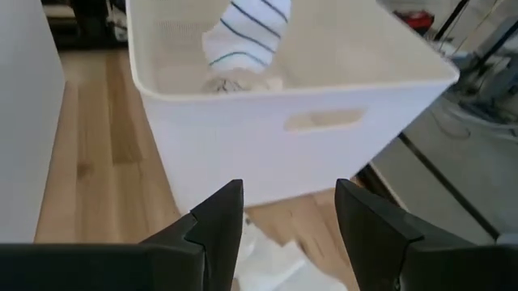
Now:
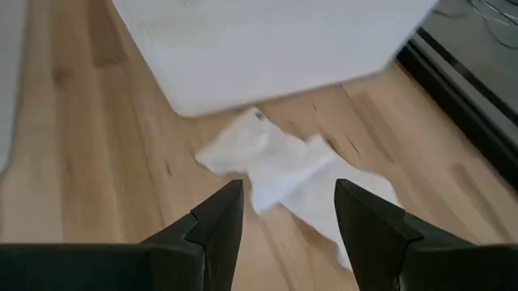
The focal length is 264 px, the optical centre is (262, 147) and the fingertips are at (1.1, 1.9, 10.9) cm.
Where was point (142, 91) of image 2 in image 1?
[152, 188]
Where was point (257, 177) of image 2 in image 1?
[245, 280]
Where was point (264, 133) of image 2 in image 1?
[251, 239]
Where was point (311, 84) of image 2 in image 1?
[289, 192]
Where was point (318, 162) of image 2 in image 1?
[292, 266]
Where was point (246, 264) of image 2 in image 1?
out of view
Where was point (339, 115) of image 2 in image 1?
[310, 222]
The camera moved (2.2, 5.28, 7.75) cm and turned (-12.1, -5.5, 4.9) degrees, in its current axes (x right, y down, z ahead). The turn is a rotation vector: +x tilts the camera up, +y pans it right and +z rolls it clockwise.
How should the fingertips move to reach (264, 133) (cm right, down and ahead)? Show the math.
In image 1: (251, 239)
Lens distortion: small
With the camera's turn undone = (251, 239) rotated by (12.1, 5.5, -4.9) degrees = (282, 180)
Parallax in y = 180 - 133 = 47 px
Pixels from centre = 180 - 147 = 33 px
Depth = (focal length * move down - pixels from centre * move ahead) / parallax = (264 * 5.28 - 33 * 7.75) / 47 = (1393.92 - 255.75) / 47 = 1138.17 / 47 = 24.2 cm
Right of the camera = (x - centre x) * depth / focal length = (264 - 262) * 24.2 / 264 = 0.2 cm
Down from the camera = (y - centre y) * depth / focal length = (133 - 147) * 24.2 / 264 = -1.3 cm
From the fingertips = (right, down, depth) - fingertips = (0.2, -1.3, 24.2) - (1.1, 1.9, 10.9) = (-0.9, -3.2, 13.3) cm
Between the fingers? no
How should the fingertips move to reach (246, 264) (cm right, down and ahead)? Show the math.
In image 1: out of view, so can't triangulate
Depth ~ 20.9 cm
Right of the camera = (x - centre x) * depth / focal length = (246 - 262) * 20.9 / 264 = -1.3 cm
Down from the camera = (y - centre y) * depth / focal length = (264 - 147) * 20.9 / 264 = 9.3 cm
From the fingertips = (right, down, depth) - fingertips = (-1.3, 9.3, 20.9) - (1.1, 1.9, 10.9) = (-2.4, 7.4, 10.0) cm
Between the fingers? no
